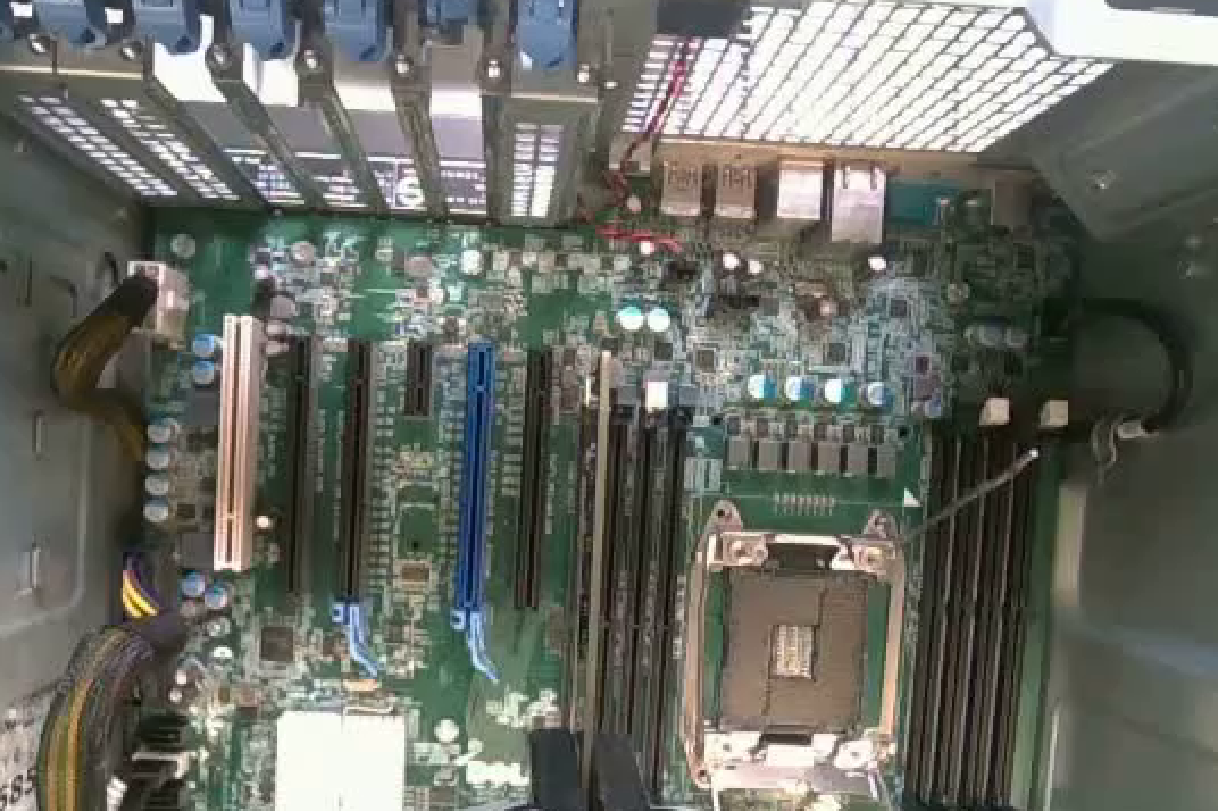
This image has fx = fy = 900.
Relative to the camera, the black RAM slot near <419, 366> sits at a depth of 29.9cm.
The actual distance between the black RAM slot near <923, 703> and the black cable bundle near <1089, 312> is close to 14.6cm.
